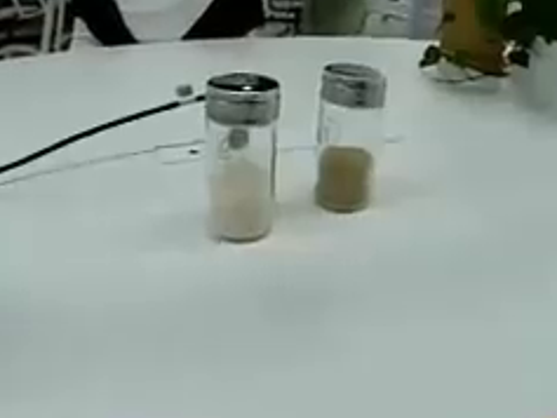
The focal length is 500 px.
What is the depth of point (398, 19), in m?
2.356
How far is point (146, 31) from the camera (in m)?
1.081
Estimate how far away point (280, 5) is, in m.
3.887
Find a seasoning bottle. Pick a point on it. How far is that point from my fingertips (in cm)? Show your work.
Where the fingertips would meet: at (265, 410), depth ≈ 12.4 cm
Seasoning bottle: at (349, 118), depth ≈ 39.7 cm
Ahead = object depth - fingertip depth = 39.7 - 12.4 = 27.3 cm
Right of the fingertips ≈ 6.3 cm
Down from the fingertips ≈ -13.3 cm
Straight-line distance = √(ahead² + right² + down²) = √(27.3² + 6.3² + (-13.3)²) = 31.0 cm
